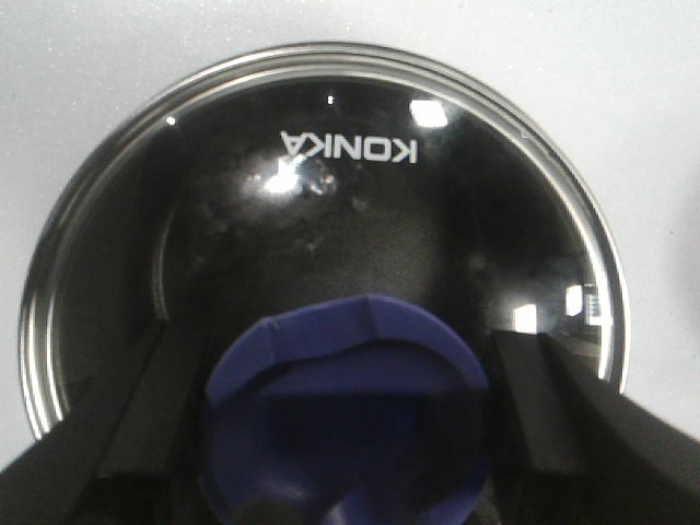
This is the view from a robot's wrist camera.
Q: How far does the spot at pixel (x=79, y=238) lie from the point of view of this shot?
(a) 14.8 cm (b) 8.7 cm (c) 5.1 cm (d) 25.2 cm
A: (a)
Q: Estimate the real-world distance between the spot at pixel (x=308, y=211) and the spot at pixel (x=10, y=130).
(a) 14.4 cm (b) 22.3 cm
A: (a)
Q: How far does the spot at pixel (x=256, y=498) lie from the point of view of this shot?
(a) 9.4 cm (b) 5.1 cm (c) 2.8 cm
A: (a)
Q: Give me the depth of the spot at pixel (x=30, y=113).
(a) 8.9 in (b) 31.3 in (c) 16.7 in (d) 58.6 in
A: (a)
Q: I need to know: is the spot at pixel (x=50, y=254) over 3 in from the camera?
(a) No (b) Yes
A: (b)
